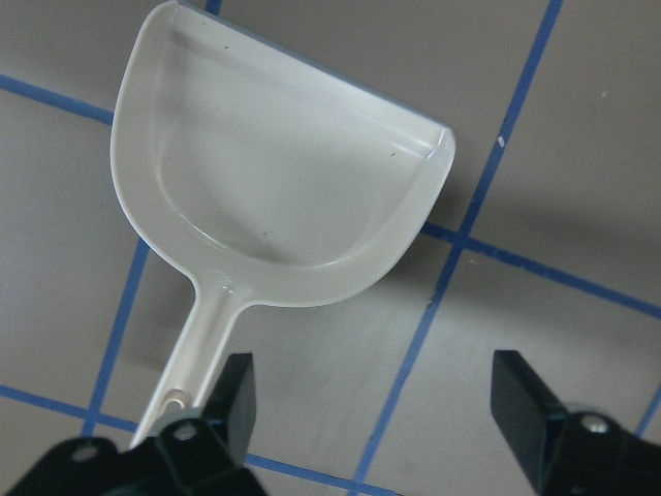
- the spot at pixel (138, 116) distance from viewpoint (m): 0.342
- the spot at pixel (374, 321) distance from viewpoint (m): 0.402
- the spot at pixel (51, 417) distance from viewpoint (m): 0.394
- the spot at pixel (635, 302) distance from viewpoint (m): 0.420
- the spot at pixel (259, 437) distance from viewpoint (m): 0.414
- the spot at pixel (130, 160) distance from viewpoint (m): 0.342
